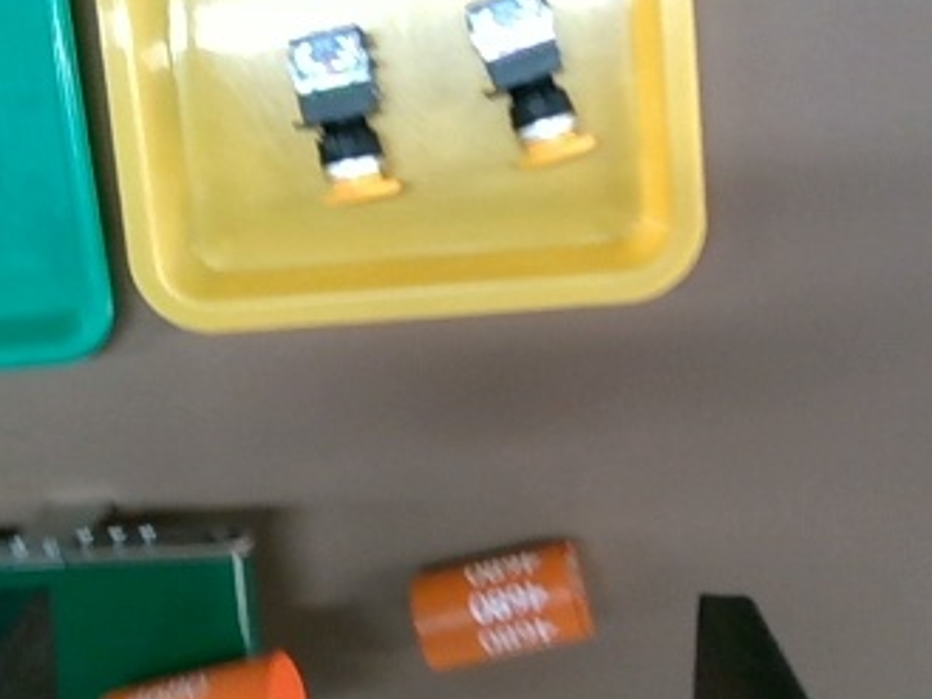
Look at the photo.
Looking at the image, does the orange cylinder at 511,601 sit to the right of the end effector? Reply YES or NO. YES
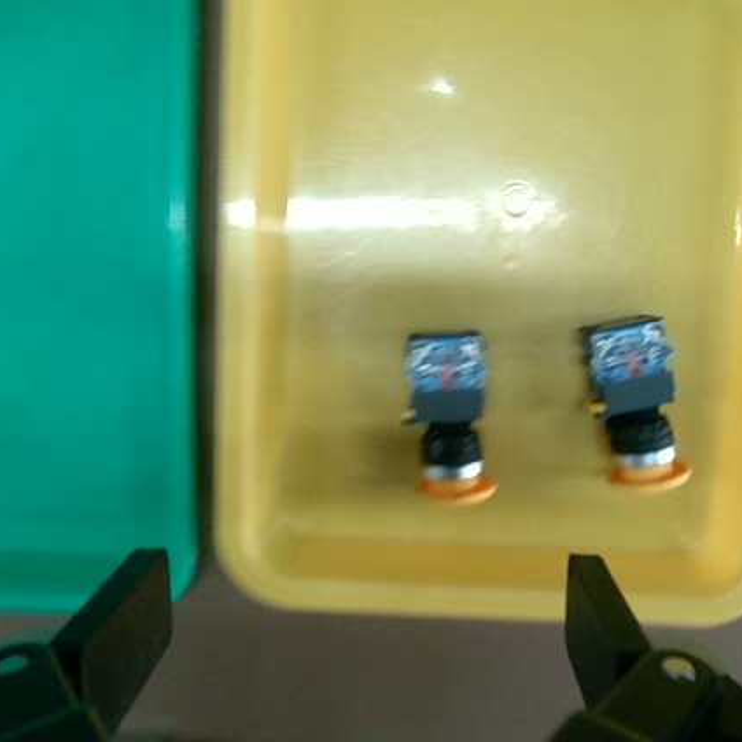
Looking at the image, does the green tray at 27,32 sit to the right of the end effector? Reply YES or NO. NO
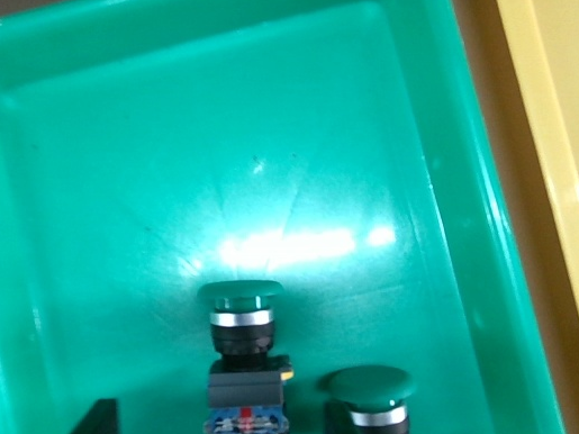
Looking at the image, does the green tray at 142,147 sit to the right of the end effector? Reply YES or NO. NO
